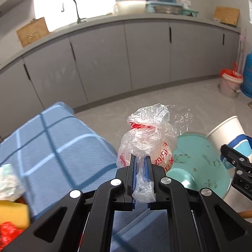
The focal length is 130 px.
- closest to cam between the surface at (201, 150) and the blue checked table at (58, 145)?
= blue checked table at (58, 145)
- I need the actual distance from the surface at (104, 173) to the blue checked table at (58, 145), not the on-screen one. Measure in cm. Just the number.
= 13.2
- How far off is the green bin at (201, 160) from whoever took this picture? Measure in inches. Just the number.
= 14.7
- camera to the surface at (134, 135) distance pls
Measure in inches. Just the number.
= 5.1
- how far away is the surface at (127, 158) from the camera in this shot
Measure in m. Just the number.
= 0.120
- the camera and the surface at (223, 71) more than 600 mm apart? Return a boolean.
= true
